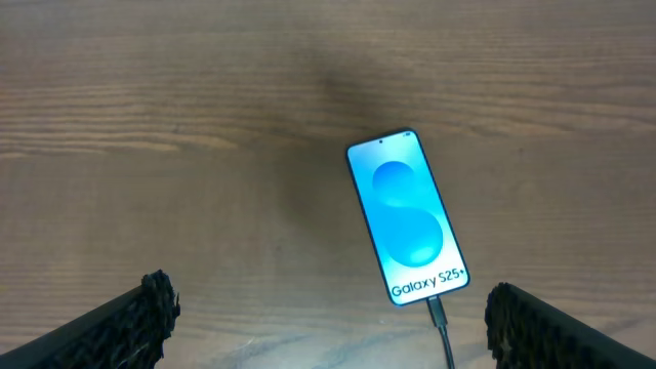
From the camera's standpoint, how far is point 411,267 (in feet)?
0.988

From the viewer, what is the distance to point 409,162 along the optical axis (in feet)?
1.073

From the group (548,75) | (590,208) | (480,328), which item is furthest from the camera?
(548,75)

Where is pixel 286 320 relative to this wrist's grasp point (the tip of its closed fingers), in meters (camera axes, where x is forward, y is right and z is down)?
(0.205, -0.039, 0.089)

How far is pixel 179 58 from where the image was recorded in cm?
37.7

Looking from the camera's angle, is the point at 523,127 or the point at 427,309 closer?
the point at 427,309

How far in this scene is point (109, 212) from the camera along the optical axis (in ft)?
1.082

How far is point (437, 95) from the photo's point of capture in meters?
0.358

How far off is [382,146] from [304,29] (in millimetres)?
171

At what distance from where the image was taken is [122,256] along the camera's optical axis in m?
0.318

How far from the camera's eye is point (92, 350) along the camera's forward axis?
0.220ft

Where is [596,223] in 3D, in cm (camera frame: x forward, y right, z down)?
(31.8, 25.6, 3.8)

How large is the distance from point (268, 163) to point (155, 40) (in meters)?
0.207

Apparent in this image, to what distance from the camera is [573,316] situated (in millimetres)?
298

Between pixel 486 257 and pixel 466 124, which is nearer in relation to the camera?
pixel 486 257

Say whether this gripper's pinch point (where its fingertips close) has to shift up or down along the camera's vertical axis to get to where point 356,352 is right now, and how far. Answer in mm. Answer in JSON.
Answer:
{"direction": "down", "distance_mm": 114}

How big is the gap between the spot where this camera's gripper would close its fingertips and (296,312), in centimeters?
22.5

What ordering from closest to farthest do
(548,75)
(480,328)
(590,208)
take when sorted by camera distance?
(480,328) < (590,208) < (548,75)

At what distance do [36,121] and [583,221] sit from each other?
576mm

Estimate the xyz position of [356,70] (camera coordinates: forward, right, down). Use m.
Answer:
(0.368, 0.028, -0.127)

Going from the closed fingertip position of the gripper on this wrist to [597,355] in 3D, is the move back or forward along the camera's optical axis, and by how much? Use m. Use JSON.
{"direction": "back", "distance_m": 0.035}

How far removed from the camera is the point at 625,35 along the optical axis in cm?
37.4

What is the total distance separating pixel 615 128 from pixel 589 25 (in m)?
0.129

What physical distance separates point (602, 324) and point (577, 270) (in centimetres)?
4.9

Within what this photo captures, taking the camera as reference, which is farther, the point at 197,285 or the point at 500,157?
the point at 500,157

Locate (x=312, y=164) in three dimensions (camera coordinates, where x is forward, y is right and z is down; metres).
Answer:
(0.339, -0.019, -0.021)

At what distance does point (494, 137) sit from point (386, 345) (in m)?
0.231
